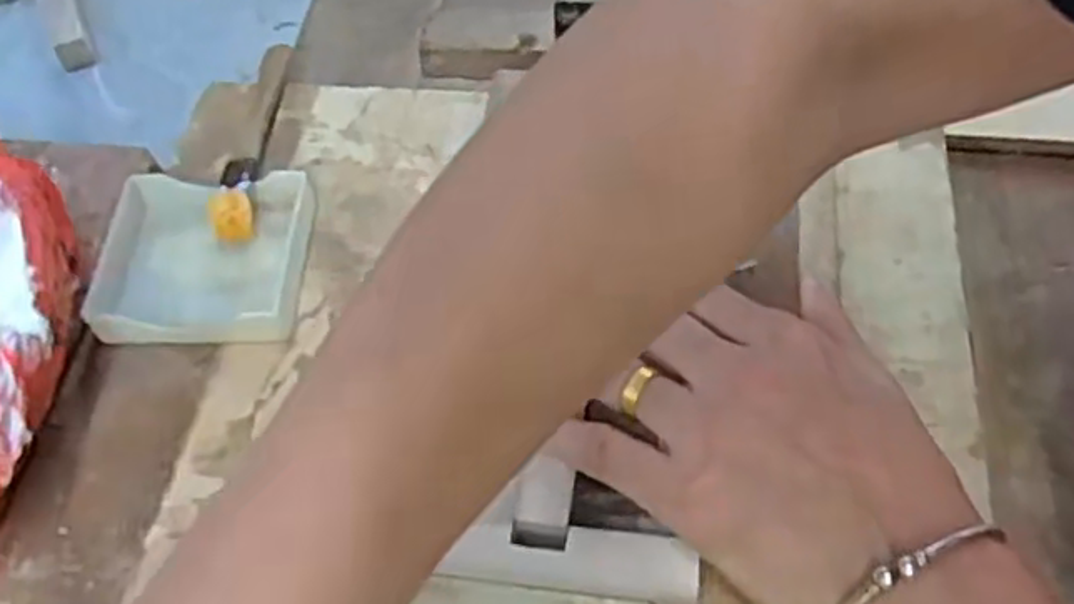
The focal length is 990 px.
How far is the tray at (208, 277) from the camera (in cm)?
38.7
